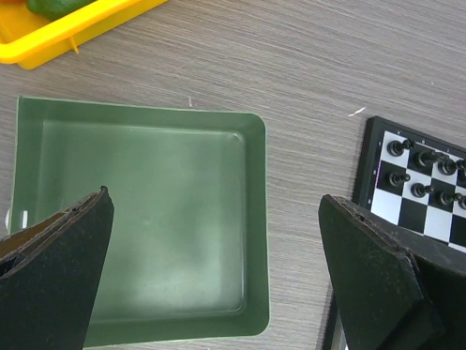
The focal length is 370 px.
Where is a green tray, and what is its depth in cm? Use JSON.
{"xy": [67, 166], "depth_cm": 32.9}
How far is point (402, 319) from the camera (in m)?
0.084
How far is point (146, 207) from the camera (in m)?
0.338
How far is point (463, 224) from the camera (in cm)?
39.0
